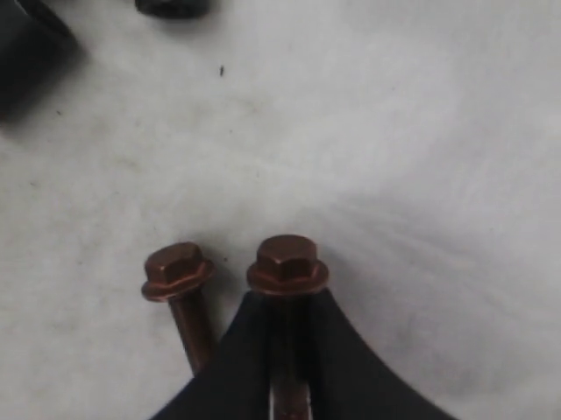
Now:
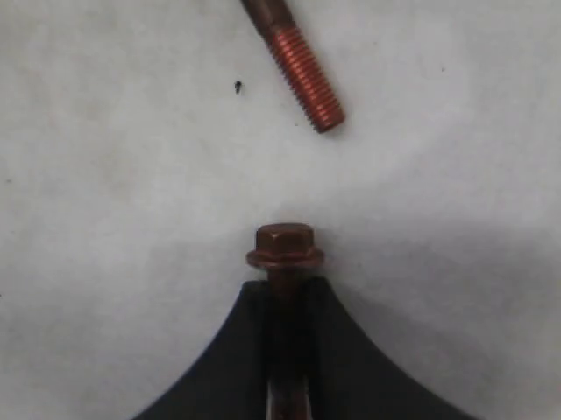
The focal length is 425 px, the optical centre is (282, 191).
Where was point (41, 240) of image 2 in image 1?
out of view
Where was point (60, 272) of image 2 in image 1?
out of view
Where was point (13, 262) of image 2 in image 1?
out of view
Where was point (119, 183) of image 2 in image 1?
out of view
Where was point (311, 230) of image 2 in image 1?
moved
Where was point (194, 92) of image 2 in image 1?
[139, 396]
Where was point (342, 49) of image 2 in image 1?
hidden
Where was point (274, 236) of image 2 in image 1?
moved
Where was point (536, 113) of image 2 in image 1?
out of view
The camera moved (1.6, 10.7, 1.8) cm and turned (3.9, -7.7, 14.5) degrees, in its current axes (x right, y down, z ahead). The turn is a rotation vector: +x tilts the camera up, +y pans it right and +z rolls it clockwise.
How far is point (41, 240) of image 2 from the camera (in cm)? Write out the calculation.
In image 1: out of view, so can't triangulate
Depth by eye: about 12.5 cm
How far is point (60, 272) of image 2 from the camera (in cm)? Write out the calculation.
In image 1: out of view, so can't triangulate
Depth by eye: about 12.5 cm
